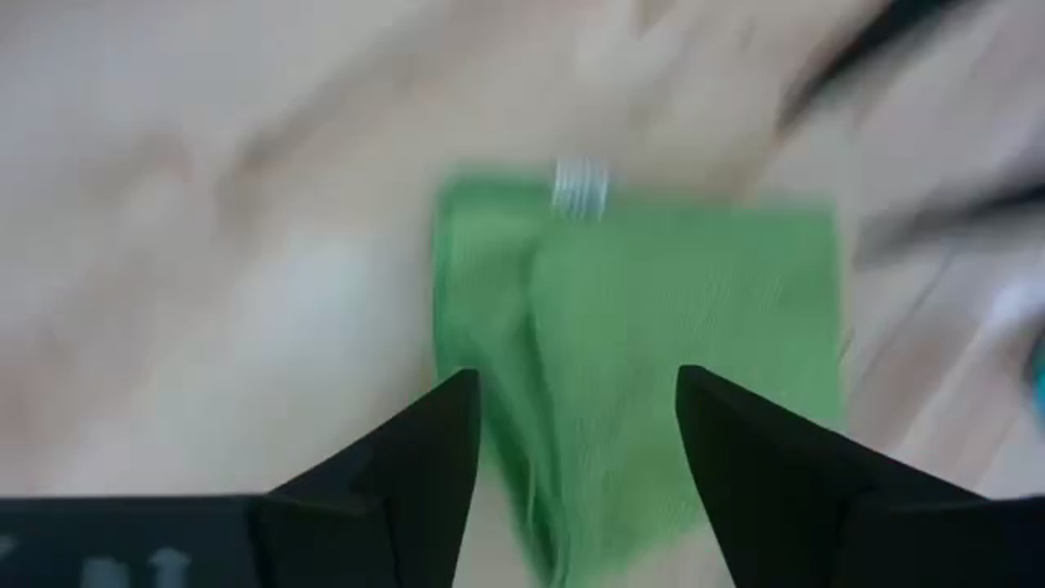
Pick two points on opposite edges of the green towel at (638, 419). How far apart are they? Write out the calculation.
True span ≈ 12.8 cm
Opposite edges: (638, 195), (638, 556)
Apparent span = 556 - 195 = 361 px
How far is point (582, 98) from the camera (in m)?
0.21
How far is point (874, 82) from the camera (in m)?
0.25
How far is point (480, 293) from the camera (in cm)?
16.5
